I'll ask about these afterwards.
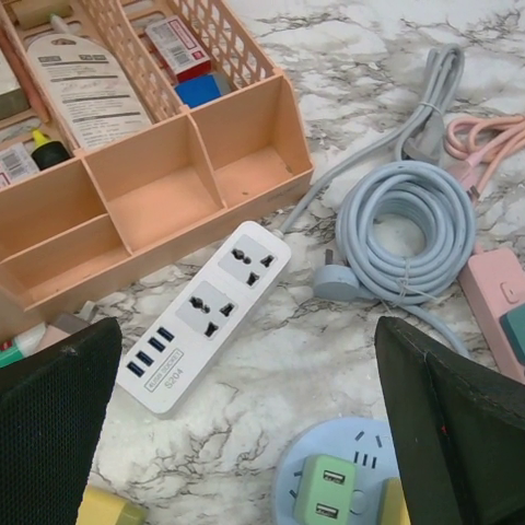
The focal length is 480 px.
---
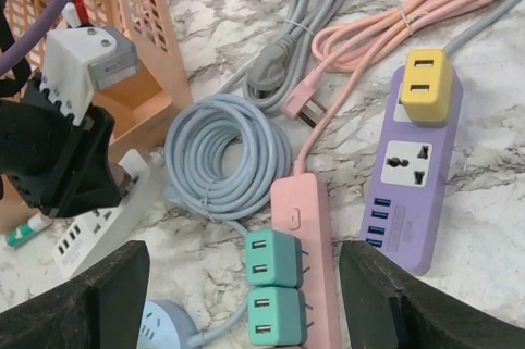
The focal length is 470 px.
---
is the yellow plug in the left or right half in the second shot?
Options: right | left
right
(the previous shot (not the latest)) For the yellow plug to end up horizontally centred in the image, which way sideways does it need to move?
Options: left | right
left
